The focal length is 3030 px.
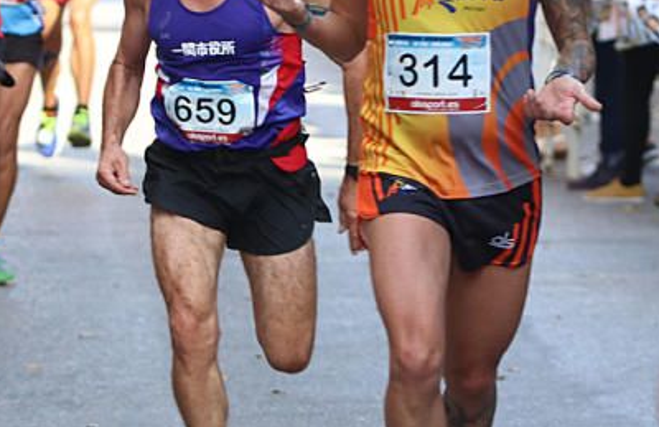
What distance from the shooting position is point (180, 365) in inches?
301

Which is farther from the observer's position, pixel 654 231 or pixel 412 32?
pixel 654 231

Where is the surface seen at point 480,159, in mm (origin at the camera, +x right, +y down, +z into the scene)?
(348, -125, 6981)

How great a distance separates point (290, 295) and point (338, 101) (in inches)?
502

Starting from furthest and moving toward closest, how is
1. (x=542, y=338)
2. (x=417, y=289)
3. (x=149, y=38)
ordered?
(x=542, y=338), (x=149, y=38), (x=417, y=289)

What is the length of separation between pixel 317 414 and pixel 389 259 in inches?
111

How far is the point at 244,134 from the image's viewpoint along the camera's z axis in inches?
309

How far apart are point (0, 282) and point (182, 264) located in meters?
4.87

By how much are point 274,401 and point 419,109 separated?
9.90 feet

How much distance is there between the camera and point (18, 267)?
13.0m

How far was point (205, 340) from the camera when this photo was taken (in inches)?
299

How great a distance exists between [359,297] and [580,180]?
155 inches

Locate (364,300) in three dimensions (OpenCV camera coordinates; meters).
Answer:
(0.14, 0.35, 12.09)

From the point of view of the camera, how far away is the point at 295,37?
800 cm

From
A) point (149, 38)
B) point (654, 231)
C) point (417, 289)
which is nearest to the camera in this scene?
point (417, 289)

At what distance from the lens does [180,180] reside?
779cm

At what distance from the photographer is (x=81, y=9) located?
16.8 m

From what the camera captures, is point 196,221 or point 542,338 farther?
point 542,338

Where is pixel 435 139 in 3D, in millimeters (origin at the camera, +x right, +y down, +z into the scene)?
(245, -171, 6973)

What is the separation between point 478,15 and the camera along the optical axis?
22.8 ft

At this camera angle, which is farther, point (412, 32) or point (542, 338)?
point (542, 338)

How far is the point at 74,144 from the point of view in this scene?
692 inches

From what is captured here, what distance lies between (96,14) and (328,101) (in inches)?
346
